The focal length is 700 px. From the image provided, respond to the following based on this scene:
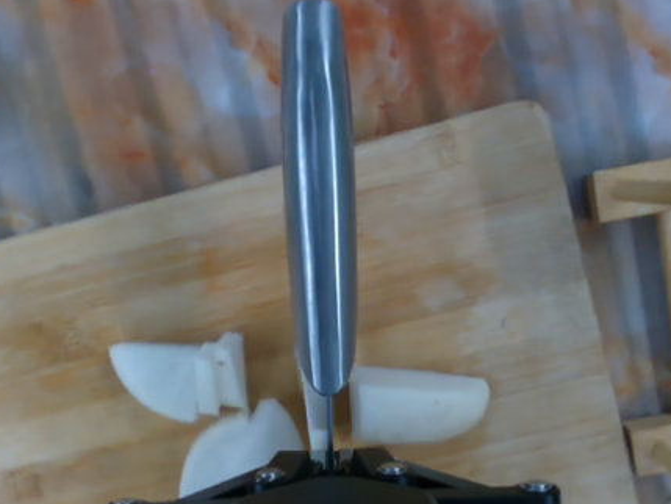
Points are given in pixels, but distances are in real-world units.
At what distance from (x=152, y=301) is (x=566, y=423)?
0.186 m

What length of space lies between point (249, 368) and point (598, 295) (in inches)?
6.16

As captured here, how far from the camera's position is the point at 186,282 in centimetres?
30.3

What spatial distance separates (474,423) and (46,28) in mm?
250

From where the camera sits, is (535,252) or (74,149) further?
(74,149)

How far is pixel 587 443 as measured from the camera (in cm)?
30.2

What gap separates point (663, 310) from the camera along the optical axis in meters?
0.311

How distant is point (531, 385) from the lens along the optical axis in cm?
30.1

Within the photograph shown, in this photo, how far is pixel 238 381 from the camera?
283 mm

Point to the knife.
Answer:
(318, 201)

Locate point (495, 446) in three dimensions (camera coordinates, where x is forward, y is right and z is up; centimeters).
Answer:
(30.3, 6.9, -8.4)

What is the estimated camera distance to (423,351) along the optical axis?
30.1 cm

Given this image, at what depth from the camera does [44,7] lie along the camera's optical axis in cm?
31.2

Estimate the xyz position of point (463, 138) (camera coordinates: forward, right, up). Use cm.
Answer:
(29.4, 5.3, 4.7)

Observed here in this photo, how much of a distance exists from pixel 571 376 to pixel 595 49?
0.458 feet

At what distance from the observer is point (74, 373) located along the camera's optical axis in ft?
1.009

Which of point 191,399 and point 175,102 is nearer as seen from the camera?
point 191,399
